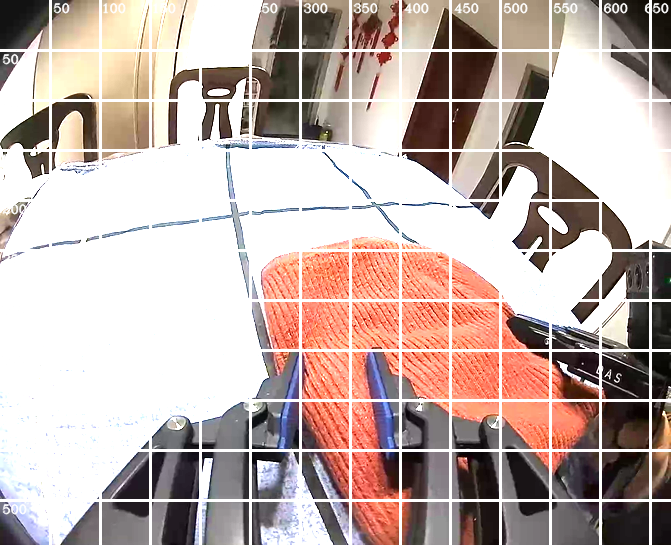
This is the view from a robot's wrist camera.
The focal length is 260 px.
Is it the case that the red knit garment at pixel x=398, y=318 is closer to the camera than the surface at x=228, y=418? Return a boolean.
false

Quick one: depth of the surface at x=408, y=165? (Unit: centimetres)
46.7 cm

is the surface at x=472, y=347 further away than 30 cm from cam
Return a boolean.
false

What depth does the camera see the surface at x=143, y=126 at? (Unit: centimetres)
62.0 cm

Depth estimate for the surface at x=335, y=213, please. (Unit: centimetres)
26.4 cm

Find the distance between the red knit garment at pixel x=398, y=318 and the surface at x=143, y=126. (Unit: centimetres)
107.3 cm

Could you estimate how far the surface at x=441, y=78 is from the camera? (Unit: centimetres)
165.0 cm

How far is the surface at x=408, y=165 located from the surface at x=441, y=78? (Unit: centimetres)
225.0 cm

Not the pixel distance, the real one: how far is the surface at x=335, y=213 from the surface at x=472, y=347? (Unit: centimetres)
19.0 cm

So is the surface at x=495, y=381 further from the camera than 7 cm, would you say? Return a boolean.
true

